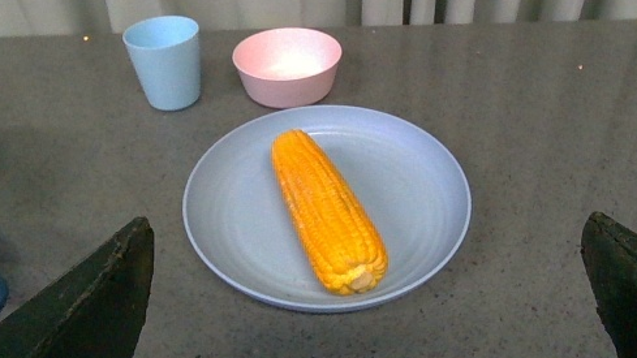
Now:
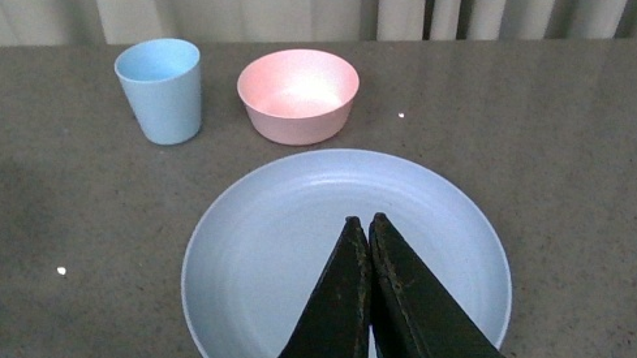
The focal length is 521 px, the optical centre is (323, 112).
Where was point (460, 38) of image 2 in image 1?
[438, 22]
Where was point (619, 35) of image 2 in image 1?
[583, 17]
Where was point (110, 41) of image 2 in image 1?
[115, 29]
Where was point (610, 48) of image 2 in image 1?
[574, 29]
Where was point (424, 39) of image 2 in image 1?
[404, 24]
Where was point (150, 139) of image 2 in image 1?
[154, 106]
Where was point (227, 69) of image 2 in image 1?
[224, 50]
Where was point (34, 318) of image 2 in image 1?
[54, 243]
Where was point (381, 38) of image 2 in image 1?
[365, 23]
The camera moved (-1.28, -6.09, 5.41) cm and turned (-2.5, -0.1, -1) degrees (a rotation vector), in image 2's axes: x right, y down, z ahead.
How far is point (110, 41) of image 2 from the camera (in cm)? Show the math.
Match in image 1: (115, 29)
Lens distortion: small
Without the rotation = (115, 29) rotated by (2.5, 0.1, 1) degrees = (116, 2)
Disparity in y = 2 − 41 = -39 px
Pixels from centre = 2 − 112 = -110 px
Depth = (focal length × move down − pixels from centre × move ahead) / disparity = (521 × (-6.09) − (-110) × 5.41) / (-39) = (-3172.89 − (-595.1)) / (-39) = -2577.79 / (-39) = 66.1 cm
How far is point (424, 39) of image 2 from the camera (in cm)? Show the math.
Match in image 1: (404, 24)
Lens distortion: small
Without the rotation = (404, 24) rotated by (2.5, 0.1, 1) degrees = (407, 2)
Disparity in y = 2 − 39 = -37 px
Pixels from centre = 2 − 112 = -110 px
Depth = (focal length × move down − pixels from centre × move ahead) / disparity = (521 × (-6.09) − (-110) × 5.41) / (-37) = (-3172.89 − (-595.1)) / (-37) = -2577.79 / (-37) = 69.7 cm
